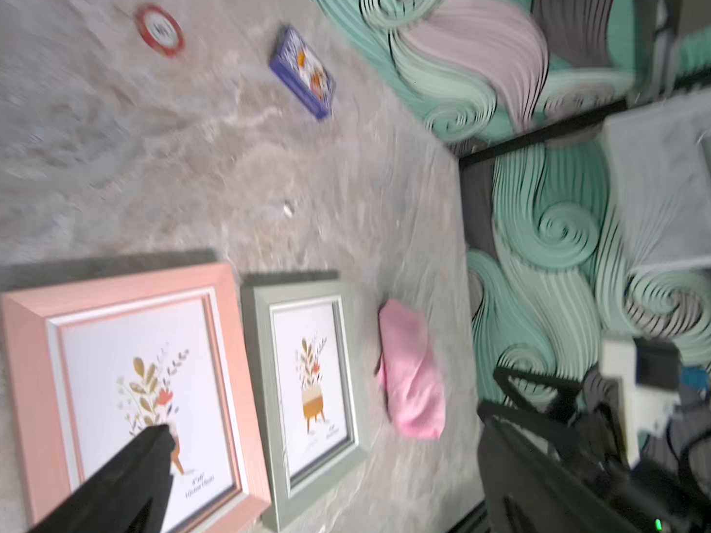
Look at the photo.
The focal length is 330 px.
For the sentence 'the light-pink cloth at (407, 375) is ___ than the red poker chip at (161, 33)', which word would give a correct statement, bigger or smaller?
bigger
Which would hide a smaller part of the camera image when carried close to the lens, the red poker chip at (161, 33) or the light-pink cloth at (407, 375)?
the red poker chip
